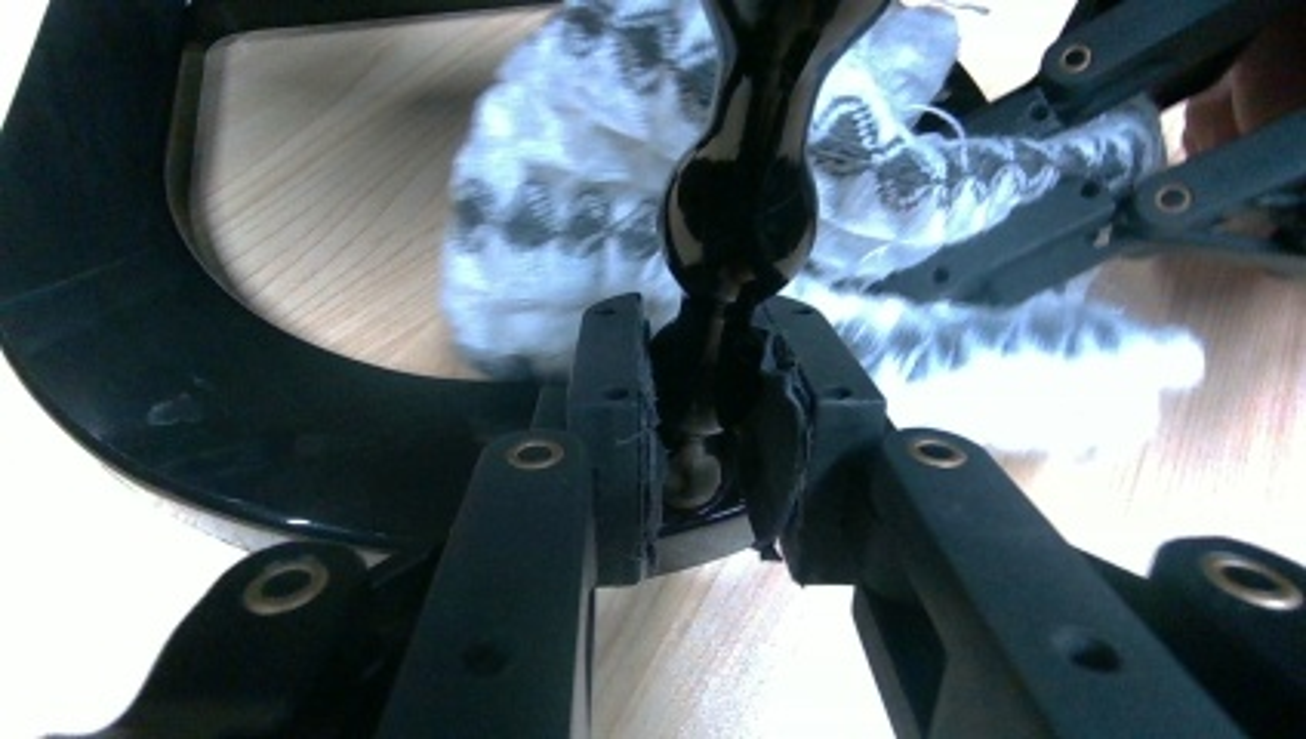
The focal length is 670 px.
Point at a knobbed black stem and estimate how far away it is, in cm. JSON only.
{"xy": [740, 192], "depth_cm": 7.6}
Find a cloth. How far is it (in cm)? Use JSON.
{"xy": [1039, 377], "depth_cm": 12.1}
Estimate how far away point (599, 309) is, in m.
0.10
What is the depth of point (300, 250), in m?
0.17
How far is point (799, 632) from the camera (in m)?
0.12
